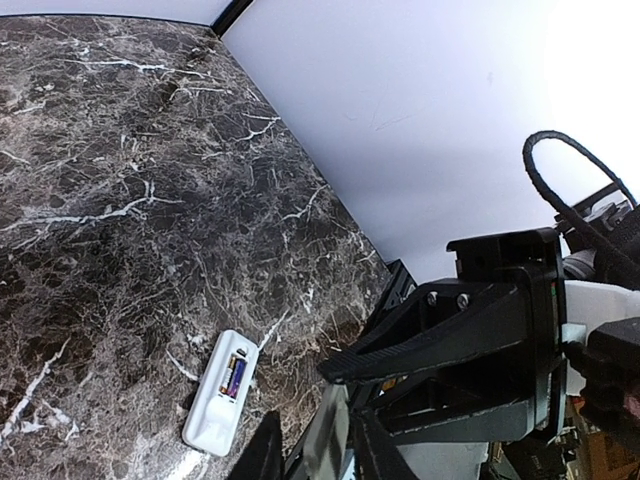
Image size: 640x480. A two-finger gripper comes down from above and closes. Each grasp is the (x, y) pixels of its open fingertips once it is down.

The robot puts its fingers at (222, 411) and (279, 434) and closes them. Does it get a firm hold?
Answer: No

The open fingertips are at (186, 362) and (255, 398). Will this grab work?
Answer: Yes

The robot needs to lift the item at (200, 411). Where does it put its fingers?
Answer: [[190, 376], [245, 406]]

